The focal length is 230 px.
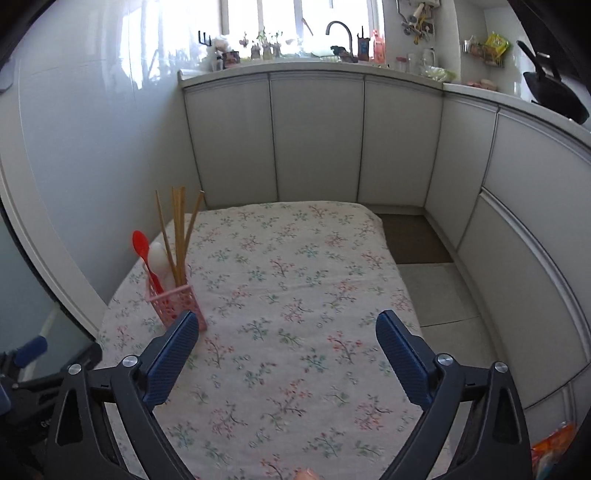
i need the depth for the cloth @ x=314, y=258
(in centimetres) Approx. 48.7cm
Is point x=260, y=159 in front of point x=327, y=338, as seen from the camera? No
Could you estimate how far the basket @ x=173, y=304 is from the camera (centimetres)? Approx. 30.5cm
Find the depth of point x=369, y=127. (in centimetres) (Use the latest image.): Approx. 86.4cm
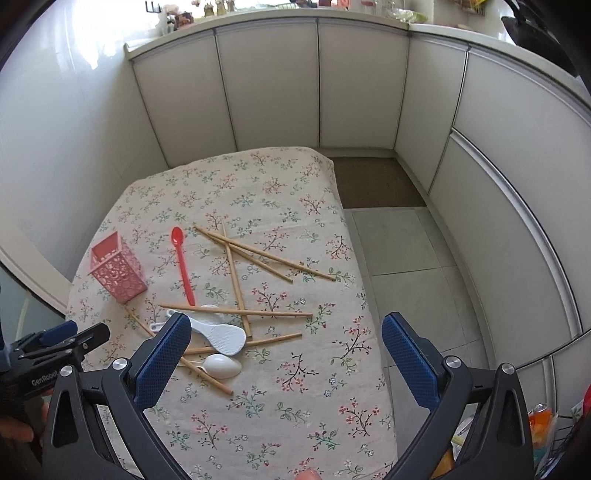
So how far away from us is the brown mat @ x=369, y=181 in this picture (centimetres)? Approx. 99.8cm
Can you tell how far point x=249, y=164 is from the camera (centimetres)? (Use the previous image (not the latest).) Approx. 102.3cm
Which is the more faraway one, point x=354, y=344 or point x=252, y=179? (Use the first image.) Point x=252, y=179
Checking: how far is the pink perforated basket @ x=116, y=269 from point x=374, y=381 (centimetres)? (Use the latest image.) Approx. 42.9cm
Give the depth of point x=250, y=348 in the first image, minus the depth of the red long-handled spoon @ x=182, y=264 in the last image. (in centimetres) -5.2cm
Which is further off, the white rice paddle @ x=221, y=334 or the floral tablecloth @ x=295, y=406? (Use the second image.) The white rice paddle
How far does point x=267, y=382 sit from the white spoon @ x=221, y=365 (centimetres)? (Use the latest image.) Approx. 6.6cm
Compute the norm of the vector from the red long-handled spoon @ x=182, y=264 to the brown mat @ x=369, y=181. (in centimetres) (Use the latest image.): Approx. 91.6cm
